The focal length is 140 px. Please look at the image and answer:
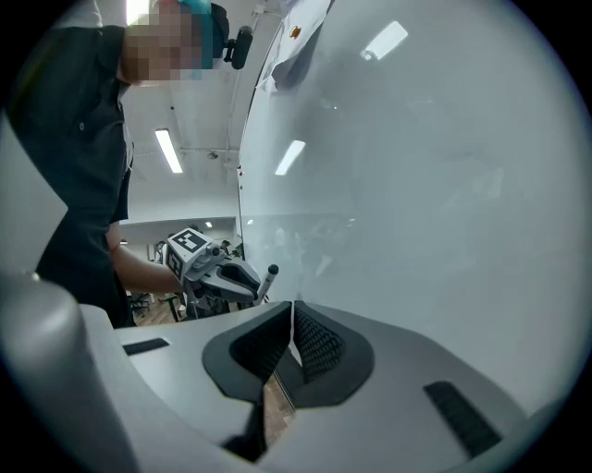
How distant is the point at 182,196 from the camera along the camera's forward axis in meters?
2.864

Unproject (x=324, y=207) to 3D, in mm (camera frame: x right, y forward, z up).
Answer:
(31, 149, 31)

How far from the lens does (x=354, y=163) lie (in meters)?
0.104

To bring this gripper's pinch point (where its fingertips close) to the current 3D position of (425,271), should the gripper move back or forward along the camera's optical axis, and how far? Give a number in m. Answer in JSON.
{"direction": "back", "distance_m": 0.039}

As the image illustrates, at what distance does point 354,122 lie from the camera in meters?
0.093

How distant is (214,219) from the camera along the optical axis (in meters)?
3.402

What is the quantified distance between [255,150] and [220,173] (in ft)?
10.836

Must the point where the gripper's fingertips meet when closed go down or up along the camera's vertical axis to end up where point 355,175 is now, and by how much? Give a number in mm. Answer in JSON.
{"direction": "up", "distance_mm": 104}

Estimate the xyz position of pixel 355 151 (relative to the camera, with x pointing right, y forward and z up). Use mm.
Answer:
(49, 100, 70)

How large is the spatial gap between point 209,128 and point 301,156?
2.687 m

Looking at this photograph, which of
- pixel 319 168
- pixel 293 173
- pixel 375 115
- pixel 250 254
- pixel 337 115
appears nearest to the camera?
pixel 375 115

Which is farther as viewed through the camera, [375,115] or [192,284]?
[192,284]

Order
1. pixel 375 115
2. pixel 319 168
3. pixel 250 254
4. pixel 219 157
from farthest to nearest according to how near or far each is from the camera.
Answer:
pixel 219 157 → pixel 250 254 → pixel 319 168 → pixel 375 115

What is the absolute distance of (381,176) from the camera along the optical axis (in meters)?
0.087

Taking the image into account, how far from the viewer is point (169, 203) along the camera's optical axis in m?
2.692

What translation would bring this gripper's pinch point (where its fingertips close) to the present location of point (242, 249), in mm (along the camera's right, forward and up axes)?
(-371, 846, -47)

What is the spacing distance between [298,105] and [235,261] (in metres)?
0.297

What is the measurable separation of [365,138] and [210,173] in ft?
12.315

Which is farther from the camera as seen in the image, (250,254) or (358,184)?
(250,254)

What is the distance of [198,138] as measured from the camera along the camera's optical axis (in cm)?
184.7

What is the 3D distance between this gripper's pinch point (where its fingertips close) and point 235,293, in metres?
0.142

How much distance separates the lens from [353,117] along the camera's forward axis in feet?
0.302

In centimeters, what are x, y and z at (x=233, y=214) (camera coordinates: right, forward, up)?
(-169.8, 358.9, 57.1)

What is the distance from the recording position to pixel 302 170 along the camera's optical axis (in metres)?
0.176

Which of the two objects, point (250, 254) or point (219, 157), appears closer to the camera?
point (250, 254)

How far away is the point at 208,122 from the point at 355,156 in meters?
2.709

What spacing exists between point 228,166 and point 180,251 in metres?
3.321
